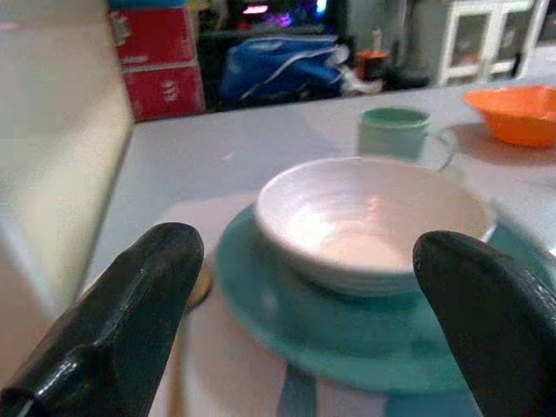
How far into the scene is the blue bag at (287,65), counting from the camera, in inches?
It's roughly 32.8 in from the lens.
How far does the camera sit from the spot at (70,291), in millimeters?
298 mm or so.
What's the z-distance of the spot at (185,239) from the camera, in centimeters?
It's 9.0 cm away.
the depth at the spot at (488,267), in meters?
The camera is 0.073 m from the spot at (488,267).
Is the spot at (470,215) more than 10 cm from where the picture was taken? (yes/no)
yes
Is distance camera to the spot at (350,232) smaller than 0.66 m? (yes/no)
yes
